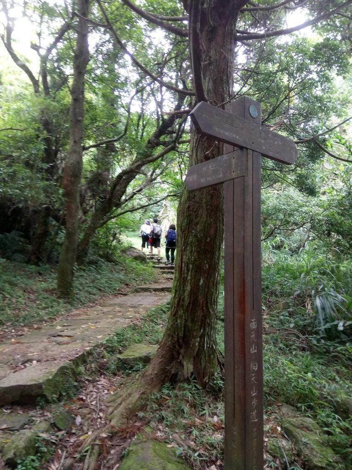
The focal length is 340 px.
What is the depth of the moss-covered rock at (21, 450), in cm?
270.7
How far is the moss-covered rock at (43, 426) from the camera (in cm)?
303.9
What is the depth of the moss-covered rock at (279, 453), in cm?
292.6
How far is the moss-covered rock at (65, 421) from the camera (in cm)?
322.3
